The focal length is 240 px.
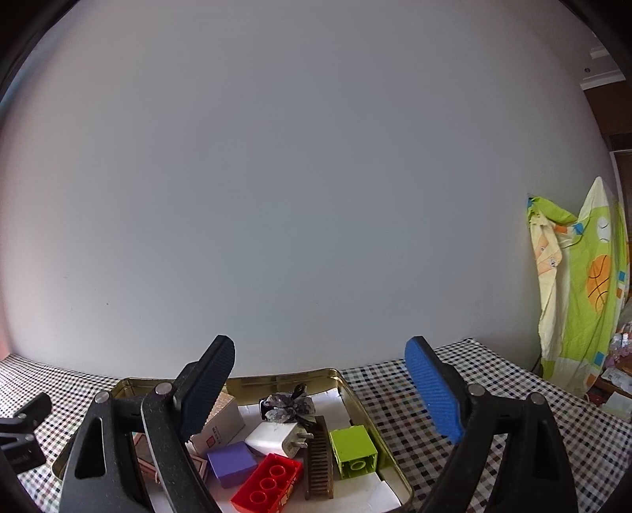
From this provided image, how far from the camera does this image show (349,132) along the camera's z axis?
31.2 centimetres

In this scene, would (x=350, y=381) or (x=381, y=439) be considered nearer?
(x=381, y=439)

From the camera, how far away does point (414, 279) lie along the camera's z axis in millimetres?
359

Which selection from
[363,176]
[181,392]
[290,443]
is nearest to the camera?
[181,392]

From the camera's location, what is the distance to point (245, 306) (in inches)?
12.51

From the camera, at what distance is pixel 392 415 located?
0.235 meters

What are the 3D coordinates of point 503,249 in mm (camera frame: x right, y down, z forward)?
(386, -44, 395)

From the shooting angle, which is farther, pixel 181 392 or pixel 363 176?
pixel 363 176

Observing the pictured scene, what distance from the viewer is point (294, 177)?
0.309 m

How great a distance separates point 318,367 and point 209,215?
10.56 inches

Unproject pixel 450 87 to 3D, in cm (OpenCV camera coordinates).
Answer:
(27.3, -37.7, 33.3)

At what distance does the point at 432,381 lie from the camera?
0.078 meters

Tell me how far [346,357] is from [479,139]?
48.7cm

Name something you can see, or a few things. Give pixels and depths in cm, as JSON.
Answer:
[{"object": "green brick", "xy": [353, 451], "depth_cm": 15.3}]

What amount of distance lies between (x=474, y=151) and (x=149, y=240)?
1.893ft

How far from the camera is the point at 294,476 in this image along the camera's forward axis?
0.452ft

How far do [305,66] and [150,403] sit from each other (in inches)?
17.08

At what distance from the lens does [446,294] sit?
0.374 meters
